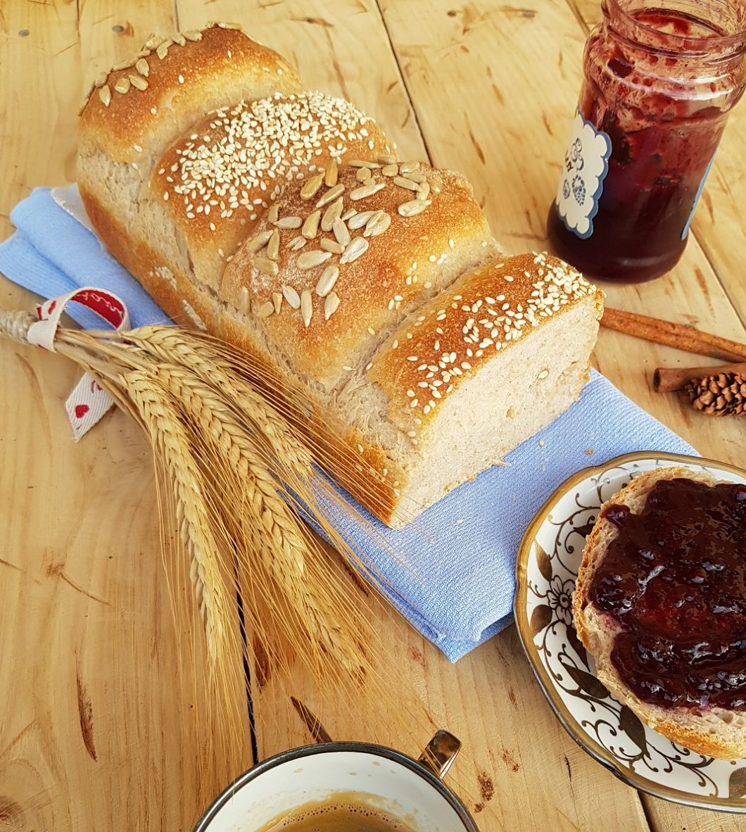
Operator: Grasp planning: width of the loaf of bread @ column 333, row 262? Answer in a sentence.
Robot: Side to side, the width of the loaf of bread @ column 333, row 262 is about 0.094 m.
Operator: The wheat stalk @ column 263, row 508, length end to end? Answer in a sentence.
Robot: The length of the wheat stalk @ column 263, row 508 is about 0.119 m.
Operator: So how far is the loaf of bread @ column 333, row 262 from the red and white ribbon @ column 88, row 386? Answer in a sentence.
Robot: Between the loaf of bread @ column 333, row 262 and the red and white ribbon @ column 88, row 386, the distance is 0.115 m.
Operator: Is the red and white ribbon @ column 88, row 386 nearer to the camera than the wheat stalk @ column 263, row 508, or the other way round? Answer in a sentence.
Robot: Between the wheat stalk @ column 263, row 508 and the red and white ribbon @ column 88, row 386, the one closer to the camera is the wheat stalk.
